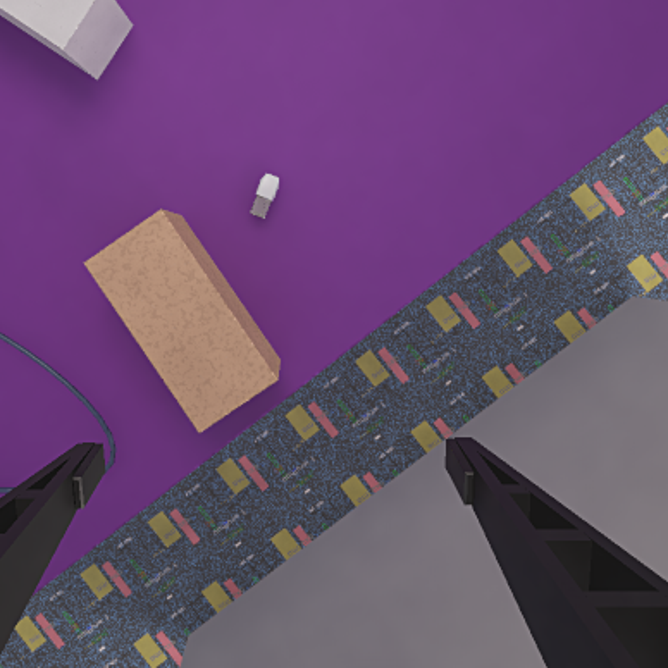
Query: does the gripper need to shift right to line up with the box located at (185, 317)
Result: no
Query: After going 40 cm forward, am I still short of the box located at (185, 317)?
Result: no
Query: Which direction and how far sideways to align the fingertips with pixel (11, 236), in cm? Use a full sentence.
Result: In the left-right direction, pixel (11, 236) is displaced from the claw by 22 cm to the left.
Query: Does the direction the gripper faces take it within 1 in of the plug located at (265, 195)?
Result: no
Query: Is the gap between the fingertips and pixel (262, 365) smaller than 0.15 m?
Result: no
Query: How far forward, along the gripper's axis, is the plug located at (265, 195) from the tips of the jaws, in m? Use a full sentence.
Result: Moving straight along its axis, the tool tip reaches the level of the plug located at (265, 195) after 0.30 m.
